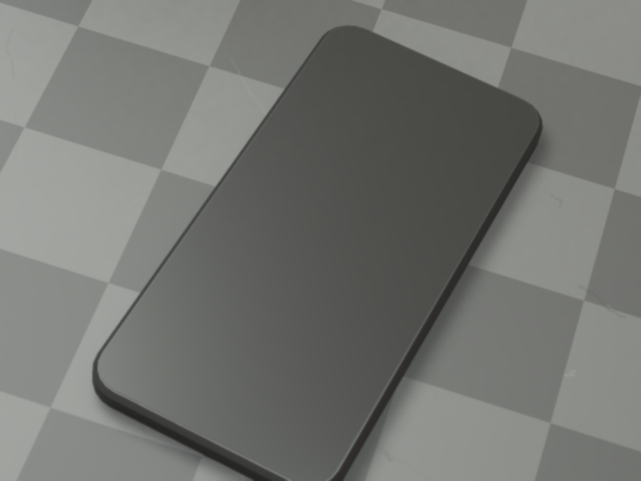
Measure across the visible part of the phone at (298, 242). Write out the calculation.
Real size: about 7.7 cm
Edge pixels: (212, 192), (434, 321)
Size in pixels = sqrt((434 - 212)^2 + (321 - 192)^2) = 257 px
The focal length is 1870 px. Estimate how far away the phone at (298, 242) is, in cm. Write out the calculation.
Depth = focal length * real size / size in pixels = 1870 * 7.7 / 257 = 56.0 cm
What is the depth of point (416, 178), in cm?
56.7
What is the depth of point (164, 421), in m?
0.511
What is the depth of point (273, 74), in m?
0.596
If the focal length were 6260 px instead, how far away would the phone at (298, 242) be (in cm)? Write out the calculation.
Depth = focal length * real size / size in pixels = 6260 * 7.7 / 257 = 187.6 cm
